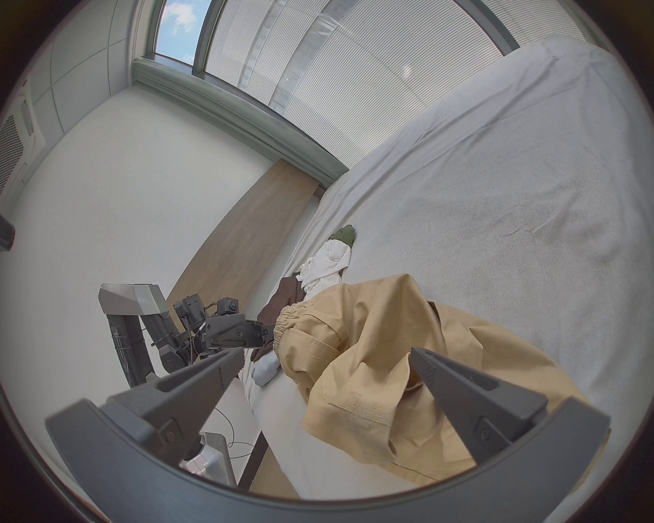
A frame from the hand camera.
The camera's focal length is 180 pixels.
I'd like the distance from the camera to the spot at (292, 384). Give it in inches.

The depth is 14.0 in.

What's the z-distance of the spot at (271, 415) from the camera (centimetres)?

Close to 34.2 cm.

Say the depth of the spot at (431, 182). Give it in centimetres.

34.0 cm, roughly.

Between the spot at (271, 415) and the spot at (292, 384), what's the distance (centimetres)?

Around 11.1 cm, point to point.

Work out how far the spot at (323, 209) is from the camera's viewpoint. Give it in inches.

42.7 in from the camera.

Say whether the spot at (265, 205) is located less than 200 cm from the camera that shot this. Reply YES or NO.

YES

